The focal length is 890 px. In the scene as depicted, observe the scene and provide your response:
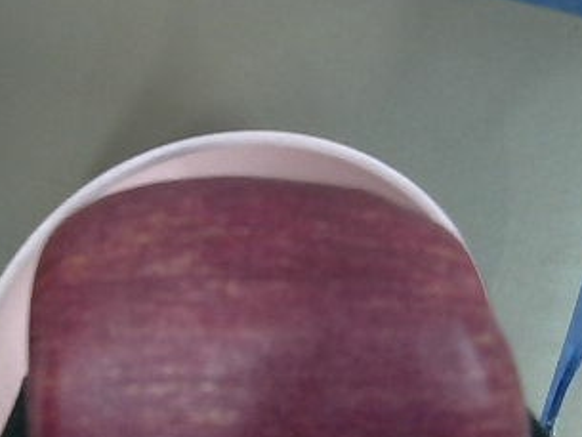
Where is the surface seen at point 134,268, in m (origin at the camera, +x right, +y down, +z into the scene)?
(-0.020, 0.006, 0.114)

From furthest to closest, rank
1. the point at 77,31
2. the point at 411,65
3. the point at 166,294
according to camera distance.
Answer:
the point at 411,65 > the point at 77,31 > the point at 166,294

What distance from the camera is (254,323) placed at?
11.0 cm

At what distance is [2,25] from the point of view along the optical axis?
0.21m

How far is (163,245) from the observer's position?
11.7 cm

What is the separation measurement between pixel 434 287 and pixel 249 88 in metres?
0.13

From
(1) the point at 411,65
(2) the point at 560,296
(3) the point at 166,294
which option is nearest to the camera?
(3) the point at 166,294

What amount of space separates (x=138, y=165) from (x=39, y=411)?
101 millimetres

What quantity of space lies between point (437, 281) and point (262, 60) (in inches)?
5.02

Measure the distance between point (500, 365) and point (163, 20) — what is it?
140 mm

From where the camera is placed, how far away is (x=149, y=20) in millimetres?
225

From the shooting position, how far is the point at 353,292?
0.378ft

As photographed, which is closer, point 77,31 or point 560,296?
point 77,31

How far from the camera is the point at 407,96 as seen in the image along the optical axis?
0.25 m

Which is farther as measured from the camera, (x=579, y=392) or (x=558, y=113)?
(x=579, y=392)

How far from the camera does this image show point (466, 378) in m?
0.12

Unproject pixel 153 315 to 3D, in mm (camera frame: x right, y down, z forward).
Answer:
(-17, 12, 110)

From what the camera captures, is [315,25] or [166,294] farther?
[315,25]

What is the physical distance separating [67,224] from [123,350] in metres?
0.03

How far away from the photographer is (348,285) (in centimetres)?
11.6

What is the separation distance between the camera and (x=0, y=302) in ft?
0.58

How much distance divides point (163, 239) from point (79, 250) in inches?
0.48

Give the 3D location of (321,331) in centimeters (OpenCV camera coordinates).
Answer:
(0.4, 1.4, 11.1)
